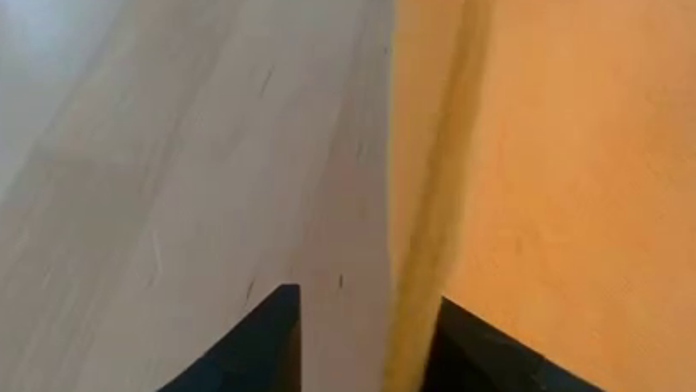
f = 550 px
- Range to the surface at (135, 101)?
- roughly 0.19 meters
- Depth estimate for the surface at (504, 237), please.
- roughly 0.16 meters
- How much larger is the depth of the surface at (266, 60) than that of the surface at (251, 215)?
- roughly 0.04 meters
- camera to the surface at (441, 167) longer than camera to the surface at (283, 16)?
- no
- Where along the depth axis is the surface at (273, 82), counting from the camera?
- roughly 0.20 meters
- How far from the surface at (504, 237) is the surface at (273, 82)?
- roughly 0.09 meters
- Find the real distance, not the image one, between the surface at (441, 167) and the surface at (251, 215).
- roughly 0.06 meters
